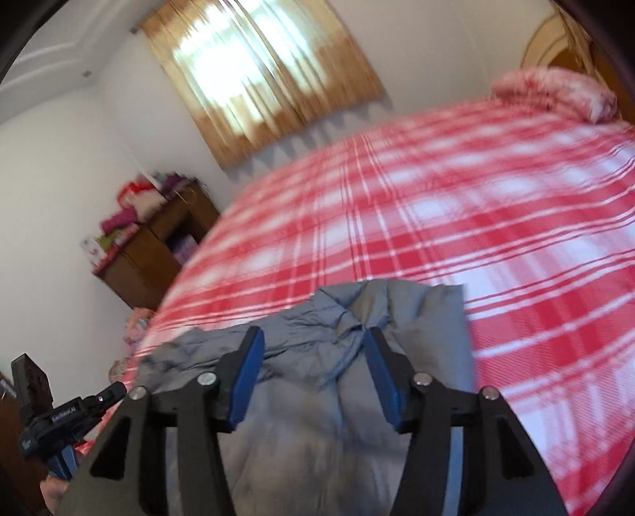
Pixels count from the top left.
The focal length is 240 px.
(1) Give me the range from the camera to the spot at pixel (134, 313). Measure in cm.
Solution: 138.4 cm
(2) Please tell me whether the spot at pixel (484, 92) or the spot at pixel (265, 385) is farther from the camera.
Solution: the spot at pixel (484, 92)
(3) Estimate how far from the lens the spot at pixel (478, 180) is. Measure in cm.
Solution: 31.6 cm
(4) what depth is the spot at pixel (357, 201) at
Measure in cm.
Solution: 45.4 cm
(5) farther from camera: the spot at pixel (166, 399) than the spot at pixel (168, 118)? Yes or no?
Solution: no
